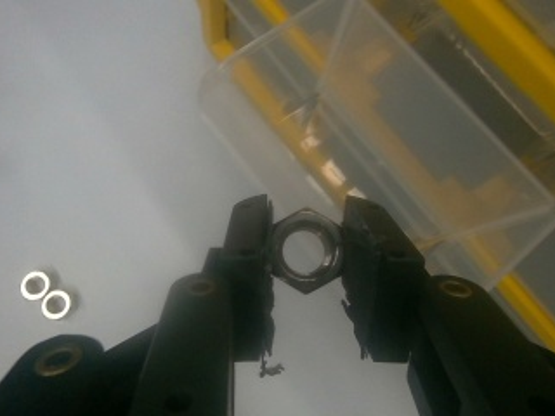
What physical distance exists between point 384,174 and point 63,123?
278mm

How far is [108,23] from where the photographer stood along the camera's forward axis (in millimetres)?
360

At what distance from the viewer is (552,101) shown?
0.132 metres

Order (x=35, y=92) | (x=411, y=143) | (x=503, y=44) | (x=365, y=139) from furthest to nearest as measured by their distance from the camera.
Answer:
(x=35, y=92)
(x=365, y=139)
(x=411, y=143)
(x=503, y=44)

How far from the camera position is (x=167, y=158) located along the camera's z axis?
1.088 ft

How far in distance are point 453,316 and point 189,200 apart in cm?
28.1

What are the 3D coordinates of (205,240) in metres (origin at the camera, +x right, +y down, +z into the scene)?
(-0.061, 0.027, 0.317)

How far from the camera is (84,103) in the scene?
1.104 ft

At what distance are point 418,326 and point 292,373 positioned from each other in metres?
0.245

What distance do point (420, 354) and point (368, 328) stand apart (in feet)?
0.038

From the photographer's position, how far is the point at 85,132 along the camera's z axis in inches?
12.98

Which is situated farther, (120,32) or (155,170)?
(120,32)

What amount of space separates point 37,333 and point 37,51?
255mm

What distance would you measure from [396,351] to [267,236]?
39 millimetres

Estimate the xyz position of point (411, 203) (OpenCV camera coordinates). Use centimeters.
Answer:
(8.2, -0.3, 23.4)

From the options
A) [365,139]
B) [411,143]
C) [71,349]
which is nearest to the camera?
[71,349]

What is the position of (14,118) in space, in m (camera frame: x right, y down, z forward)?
(-0.233, -0.079, 0.326)

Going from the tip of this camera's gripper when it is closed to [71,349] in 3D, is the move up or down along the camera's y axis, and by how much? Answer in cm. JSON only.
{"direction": "down", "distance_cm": 1.7}

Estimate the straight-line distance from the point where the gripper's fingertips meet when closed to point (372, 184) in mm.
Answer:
159

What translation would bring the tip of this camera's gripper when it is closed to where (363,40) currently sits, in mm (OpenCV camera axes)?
(34, -85, 65)

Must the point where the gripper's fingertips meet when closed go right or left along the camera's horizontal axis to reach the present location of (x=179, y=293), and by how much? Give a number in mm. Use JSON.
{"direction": "left", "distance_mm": 25}

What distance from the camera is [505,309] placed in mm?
224

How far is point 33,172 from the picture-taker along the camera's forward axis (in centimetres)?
31.6

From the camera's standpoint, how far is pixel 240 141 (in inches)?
13.00

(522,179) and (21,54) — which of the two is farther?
(21,54)

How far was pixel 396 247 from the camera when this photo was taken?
0.268ft
